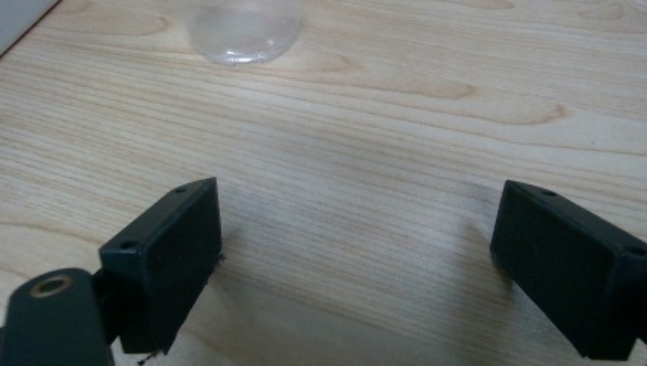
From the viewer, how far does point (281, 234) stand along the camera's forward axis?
0.102m

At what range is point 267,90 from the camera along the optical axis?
0.129m

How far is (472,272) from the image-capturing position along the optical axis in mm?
96

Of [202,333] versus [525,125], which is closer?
[202,333]

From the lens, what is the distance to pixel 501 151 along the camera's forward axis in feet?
0.379

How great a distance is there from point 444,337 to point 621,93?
0.392 feet

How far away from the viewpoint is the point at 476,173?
0.112 metres

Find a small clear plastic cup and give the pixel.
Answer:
(246,28)

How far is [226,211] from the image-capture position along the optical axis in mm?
106

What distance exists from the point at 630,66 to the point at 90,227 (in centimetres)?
21.0

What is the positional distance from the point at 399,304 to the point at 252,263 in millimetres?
44

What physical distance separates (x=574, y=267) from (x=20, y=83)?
191 mm

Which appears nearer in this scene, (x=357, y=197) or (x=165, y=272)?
(x=165, y=272)

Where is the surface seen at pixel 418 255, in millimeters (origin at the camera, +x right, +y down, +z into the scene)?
(29, 21, 99)

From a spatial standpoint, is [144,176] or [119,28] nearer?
[144,176]

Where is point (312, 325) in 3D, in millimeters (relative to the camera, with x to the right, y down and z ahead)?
(-3, 39, 90)

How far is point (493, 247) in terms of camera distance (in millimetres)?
98

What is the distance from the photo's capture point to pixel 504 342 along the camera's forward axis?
8.8 cm
